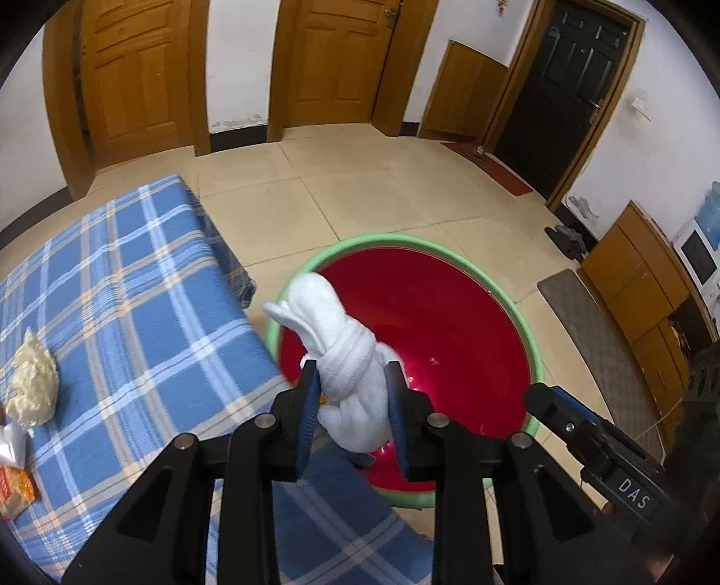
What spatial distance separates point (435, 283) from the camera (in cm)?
30.5

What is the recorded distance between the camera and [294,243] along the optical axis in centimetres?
99.6

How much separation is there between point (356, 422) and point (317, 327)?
1.73 inches

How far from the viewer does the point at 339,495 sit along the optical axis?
12.1 centimetres

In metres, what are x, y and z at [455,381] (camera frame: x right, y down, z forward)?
(0.138, 0.117, 0.359)

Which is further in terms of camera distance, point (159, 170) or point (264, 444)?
point (159, 170)

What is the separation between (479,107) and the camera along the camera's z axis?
1794 mm

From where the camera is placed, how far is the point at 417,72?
140.6cm

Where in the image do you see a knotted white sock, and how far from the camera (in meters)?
(349, 360), 0.108 meters

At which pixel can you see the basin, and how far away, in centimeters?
[518,315], 24.3 centimeters

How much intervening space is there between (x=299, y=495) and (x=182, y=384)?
9.4 centimetres

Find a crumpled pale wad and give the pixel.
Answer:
(34, 387)

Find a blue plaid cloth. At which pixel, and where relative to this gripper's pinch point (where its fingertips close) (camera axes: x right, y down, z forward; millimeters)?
(135, 315), offset (-162, -22, 25)

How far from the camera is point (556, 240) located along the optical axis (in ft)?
4.654

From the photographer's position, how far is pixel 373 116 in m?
1.848

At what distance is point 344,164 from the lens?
1415 mm

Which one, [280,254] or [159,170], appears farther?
[159,170]

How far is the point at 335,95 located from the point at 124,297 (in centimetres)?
201.9

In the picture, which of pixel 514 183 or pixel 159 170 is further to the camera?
pixel 514 183

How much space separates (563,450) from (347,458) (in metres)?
1.044

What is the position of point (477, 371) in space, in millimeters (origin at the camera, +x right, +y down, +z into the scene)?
(148, 89, 307)

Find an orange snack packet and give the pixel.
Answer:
(16, 491)
